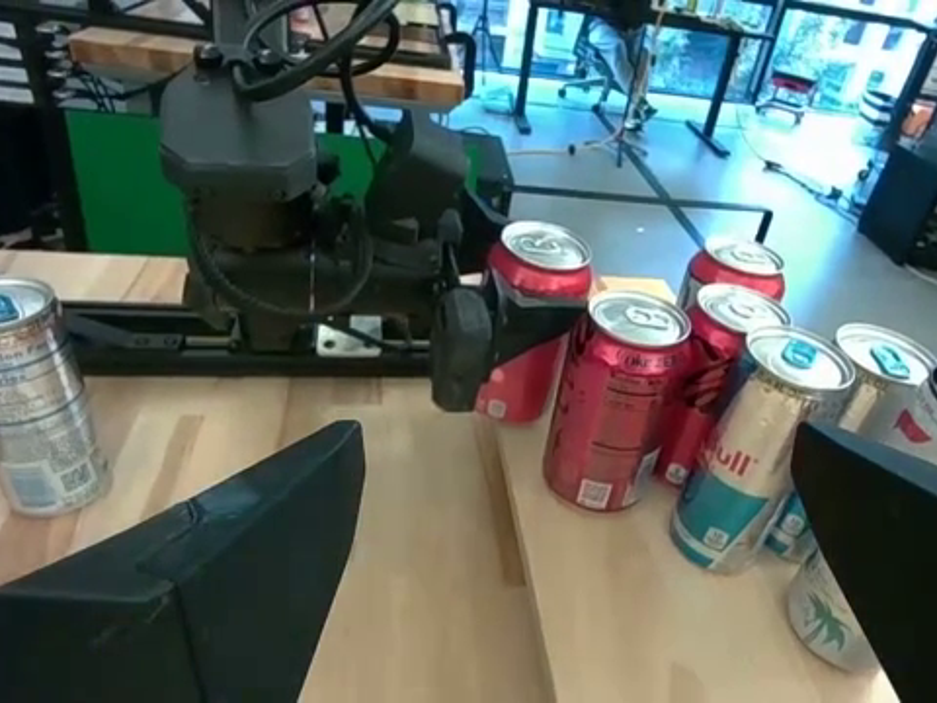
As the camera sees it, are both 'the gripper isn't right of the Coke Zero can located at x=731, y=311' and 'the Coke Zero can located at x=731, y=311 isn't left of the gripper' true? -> yes
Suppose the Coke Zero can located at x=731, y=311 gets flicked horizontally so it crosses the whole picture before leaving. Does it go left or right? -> left
